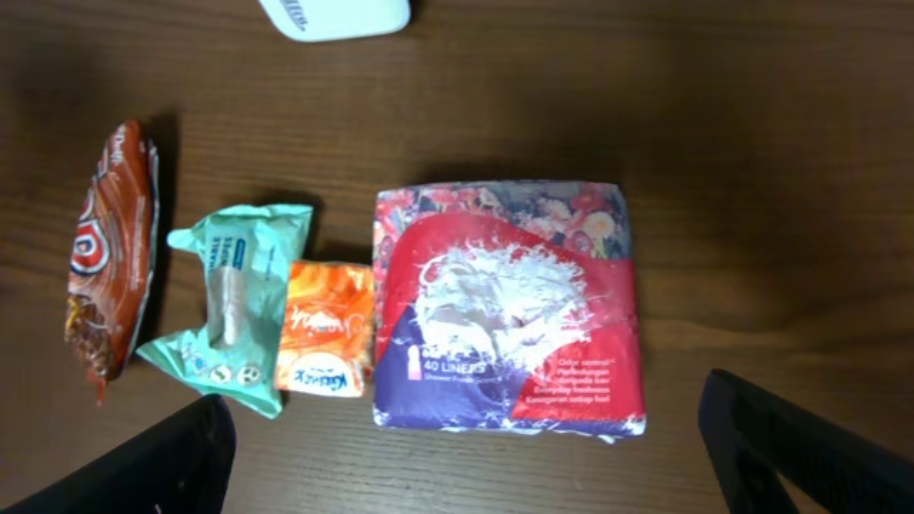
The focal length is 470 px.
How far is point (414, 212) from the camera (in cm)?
23.3
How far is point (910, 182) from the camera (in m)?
0.259
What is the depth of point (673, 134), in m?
0.278
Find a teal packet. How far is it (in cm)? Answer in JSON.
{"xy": [246, 240], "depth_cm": 26.2}
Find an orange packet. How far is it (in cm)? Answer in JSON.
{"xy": [324, 341], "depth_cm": 25.1}
